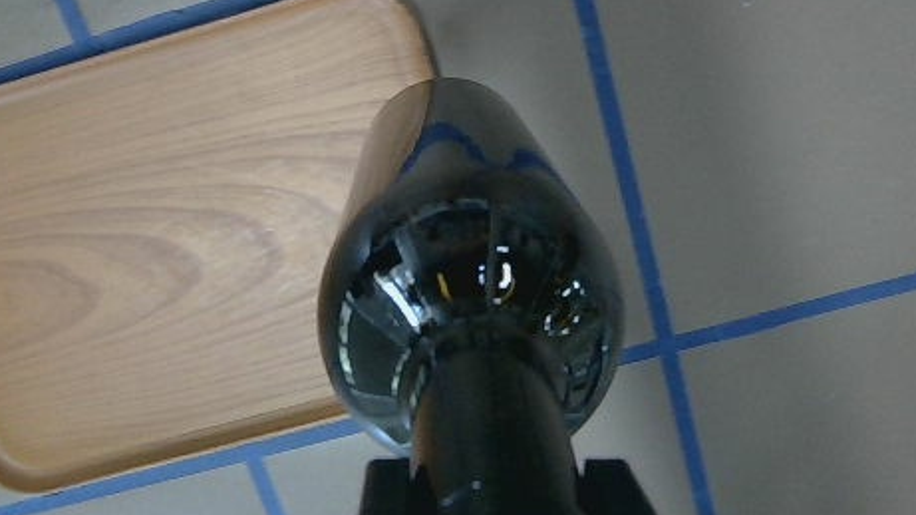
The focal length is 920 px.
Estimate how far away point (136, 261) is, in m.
0.49
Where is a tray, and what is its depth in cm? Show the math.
Location: (96, 237)
Opposite edges: (113, 54), (228, 443)
Size in pixels = √((228 − 113)² + (443 − 54)²) = 406 px
Real size ≈ 22.4 cm
Distance = focal length × real size ÷ size in pixels = 920 × 22.4 ÷ 406 = 50.8 cm
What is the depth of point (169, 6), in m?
0.45
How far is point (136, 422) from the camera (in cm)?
51.6
